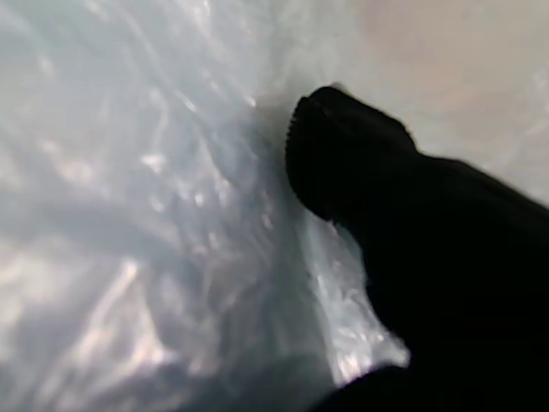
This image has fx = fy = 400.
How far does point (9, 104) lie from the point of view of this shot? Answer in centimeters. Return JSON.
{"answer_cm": 6.8}
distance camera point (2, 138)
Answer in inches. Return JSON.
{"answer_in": 2.6}
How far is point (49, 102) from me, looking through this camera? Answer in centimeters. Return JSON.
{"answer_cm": 7.2}
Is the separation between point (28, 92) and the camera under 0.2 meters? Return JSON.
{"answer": true}
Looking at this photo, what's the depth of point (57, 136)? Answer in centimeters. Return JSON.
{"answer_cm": 7.2}
